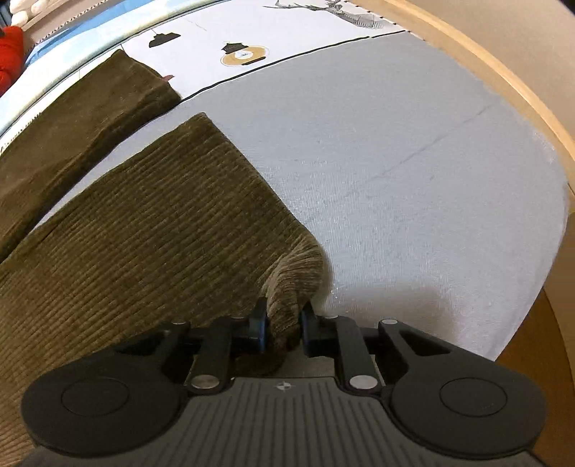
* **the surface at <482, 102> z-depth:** 254mm
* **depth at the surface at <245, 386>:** 57mm
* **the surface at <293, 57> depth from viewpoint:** 269mm
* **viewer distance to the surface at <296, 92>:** 242mm
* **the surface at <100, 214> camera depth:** 185mm
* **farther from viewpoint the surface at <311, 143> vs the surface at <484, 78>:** The surface at <484, 78>
